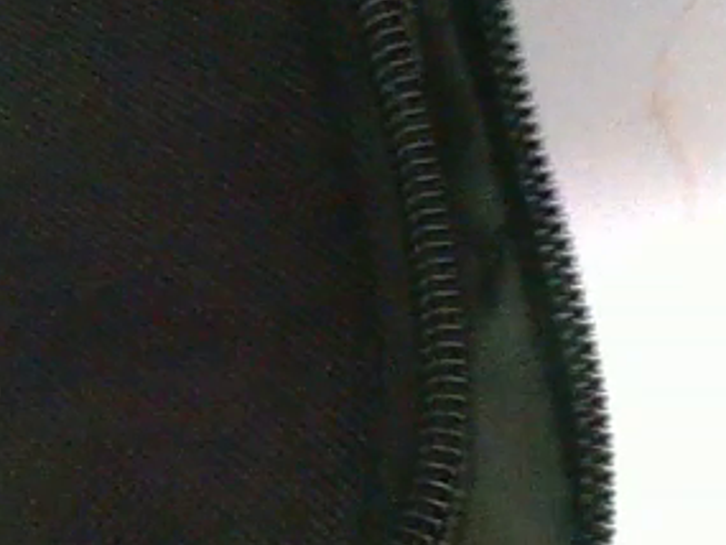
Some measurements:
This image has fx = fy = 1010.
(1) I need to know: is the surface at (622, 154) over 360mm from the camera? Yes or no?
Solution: no
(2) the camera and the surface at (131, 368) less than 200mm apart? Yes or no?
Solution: yes
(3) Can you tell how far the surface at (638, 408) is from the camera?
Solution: roughly 187mm
